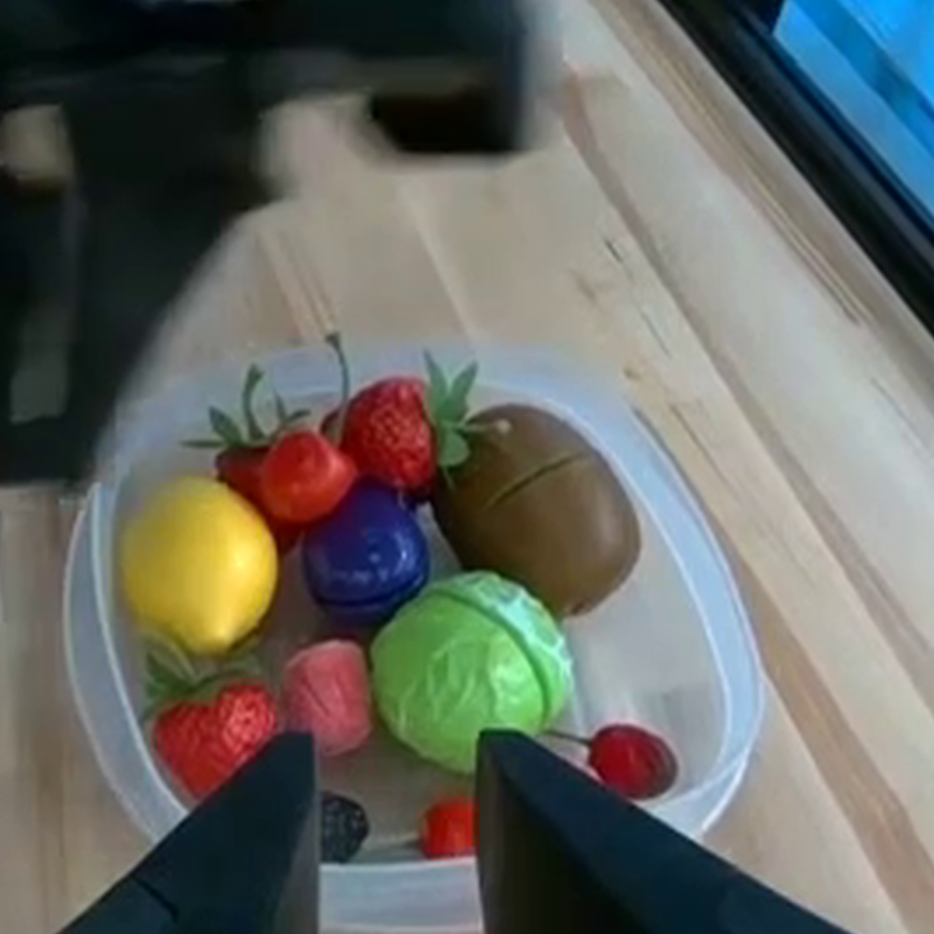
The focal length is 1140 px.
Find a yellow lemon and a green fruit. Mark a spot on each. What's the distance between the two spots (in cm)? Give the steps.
Yellow lemon: pixel (194, 543), depth ≈ 30.8 cm
Green fruit: pixel (473, 652), depth ≈ 29.3 cm
Offset across the image ≈ 7.9 cm
Depth offset = 30.8 - 29.3 = 1.5 cm
Distance = sqrt(offset across the image^2 + depth offset^2) = sqrt(7.9^2 + 1.5^2) = 8.0 cm
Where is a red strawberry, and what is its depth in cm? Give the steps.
Position in the image: (218, 722)
Edges: (155, 747), (233, 676)
Size in pixels = sqrt((233 - 155)^2 + (747 - 676)^2) = 105 px
Physical size ≈ 2.9 cm
Depth = focal length * physical size / size in pixels = 1140 * 2.9 / 105 = 31.5 cm
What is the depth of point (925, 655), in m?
0.356
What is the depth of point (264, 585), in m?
0.317
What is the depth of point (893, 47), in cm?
256.6
